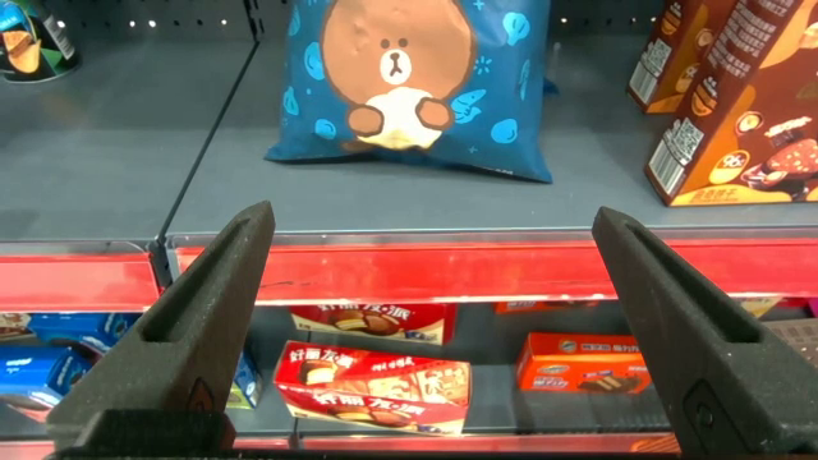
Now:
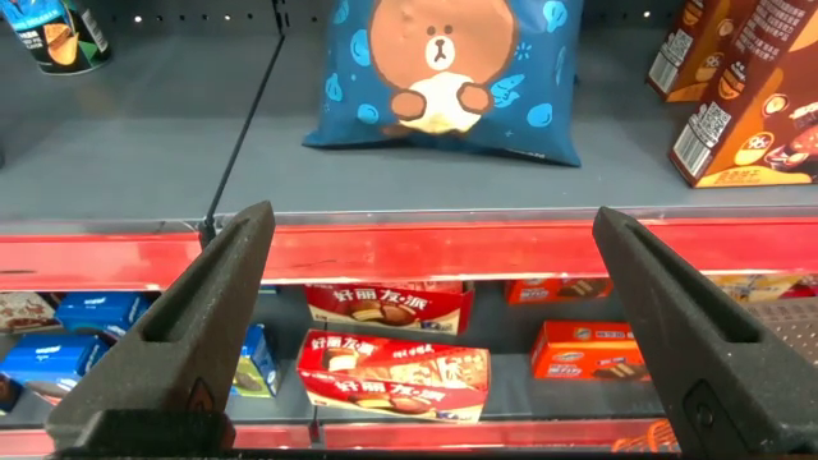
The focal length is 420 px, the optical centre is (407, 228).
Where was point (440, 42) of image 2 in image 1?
[395, 56]
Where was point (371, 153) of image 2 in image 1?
[333, 169]
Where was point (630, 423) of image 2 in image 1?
[616, 437]
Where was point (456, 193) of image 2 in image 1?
[418, 212]
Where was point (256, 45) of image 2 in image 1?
[226, 52]
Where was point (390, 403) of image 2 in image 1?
[370, 416]
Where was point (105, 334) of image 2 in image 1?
[81, 344]
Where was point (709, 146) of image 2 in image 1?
[683, 164]
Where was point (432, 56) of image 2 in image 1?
[388, 71]
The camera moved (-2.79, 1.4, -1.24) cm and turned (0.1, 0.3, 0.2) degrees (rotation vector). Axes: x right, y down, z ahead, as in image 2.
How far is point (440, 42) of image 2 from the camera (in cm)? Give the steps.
Same point in image 1: (395, 56)
Lens distortion: small
Without the rotation = (395, 56) rotated by (-0.1, -0.3, -0.2) degrees = (392, 57)
Disparity in x = 392 - 440 = -48 px
Pixels from centre = 392 - 407 = -15 px
Depth = (focal length * move right - pixels from centre * move ahead) / disparity = (420 * (-2.79) - (-15) * (-1.24)) / (-48) = (-1171.8 - 18.6) / (-48) = -1190.4 / (-48) = 24.8 cm
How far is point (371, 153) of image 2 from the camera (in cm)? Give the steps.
Same point in image 1: (333, 169)
Lens distortion: small
Without the rotation = (333, 169) rotated by (-0.1, -0.3, -0.2) degrees = (331, 170)
Disparity in x = 331 - 371 = -40 px
Pixels from centre = 331 - 407 = -76 px
Depth = (focal length * move right - pixels from centre * move ahead) / disparity = (420 * (-2.79) - (-76) * (-1.24)) / (-40) = (-1171.8 - 94.24) / (-40) = -1266.04 / (-40) = 31.7 cm
